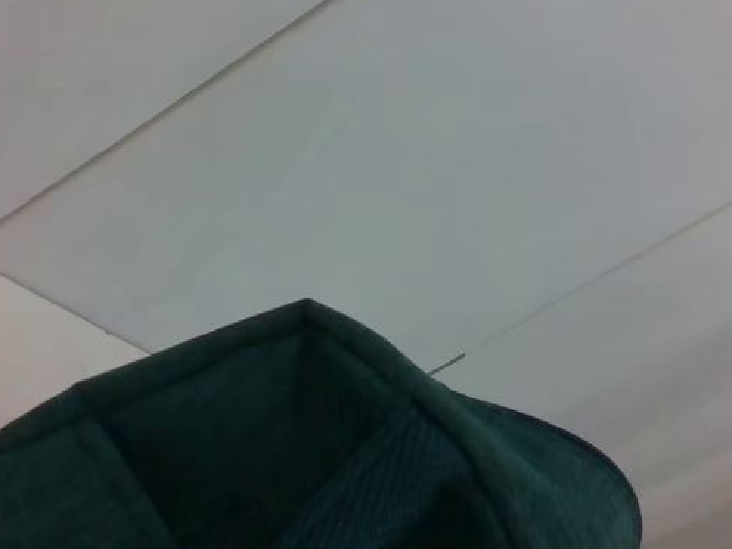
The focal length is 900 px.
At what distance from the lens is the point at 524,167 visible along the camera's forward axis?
1.751ft

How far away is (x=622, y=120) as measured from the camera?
0.533 metres

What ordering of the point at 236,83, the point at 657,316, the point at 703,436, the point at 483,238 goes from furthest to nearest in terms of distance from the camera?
the point at 703,436, the point at 657,316, the point at 483,238, the point at 236,83

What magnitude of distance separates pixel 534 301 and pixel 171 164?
0.341 meters

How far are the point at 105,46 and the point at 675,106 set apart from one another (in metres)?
0.340

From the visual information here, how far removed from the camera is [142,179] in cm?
42.7

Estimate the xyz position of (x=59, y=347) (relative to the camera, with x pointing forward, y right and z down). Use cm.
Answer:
(46.0, -15.8, 3.8)

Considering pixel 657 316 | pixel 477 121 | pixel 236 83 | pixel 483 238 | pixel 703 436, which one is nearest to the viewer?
pixel 236 83

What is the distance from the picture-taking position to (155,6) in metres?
0.355

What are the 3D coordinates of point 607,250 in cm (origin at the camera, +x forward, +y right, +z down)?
(65.3, 17.2, -1.8)

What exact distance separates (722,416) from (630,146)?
25.87 inches

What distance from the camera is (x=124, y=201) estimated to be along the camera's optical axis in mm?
434

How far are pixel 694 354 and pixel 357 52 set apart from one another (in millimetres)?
605

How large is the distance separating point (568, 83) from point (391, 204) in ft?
0.380

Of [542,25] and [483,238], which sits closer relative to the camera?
[542,25]

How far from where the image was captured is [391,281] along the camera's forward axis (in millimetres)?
581

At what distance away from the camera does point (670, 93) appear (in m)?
0.530

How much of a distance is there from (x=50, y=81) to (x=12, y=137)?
34mm

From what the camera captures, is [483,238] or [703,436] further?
[703,436]

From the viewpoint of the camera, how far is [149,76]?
38.0 cm

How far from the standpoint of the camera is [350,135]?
0.456m

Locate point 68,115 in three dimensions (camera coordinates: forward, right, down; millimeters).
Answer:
(381, -127, -68)

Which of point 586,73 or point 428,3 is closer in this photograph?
point 428,3
